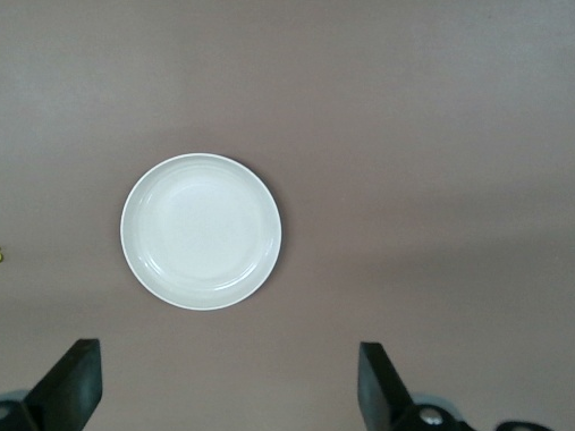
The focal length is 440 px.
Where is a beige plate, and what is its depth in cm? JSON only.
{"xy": [201, 233], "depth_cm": 56.2}
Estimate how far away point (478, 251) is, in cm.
56.2
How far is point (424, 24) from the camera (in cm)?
52.1
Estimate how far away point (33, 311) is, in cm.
58.9
